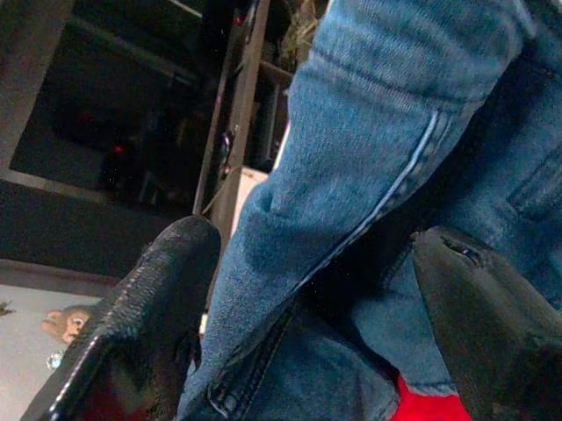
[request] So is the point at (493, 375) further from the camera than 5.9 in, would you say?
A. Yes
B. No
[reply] B. No
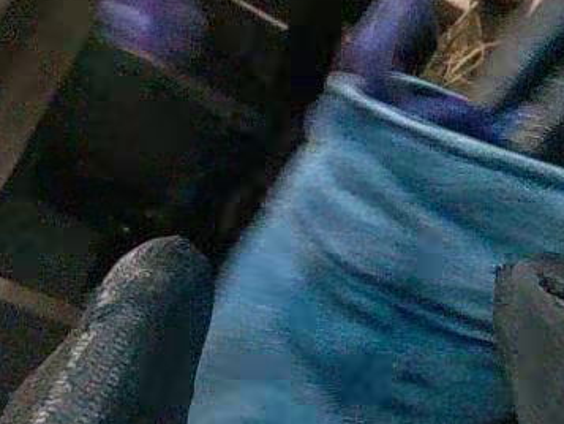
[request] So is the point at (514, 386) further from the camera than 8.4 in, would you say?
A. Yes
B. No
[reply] B. No
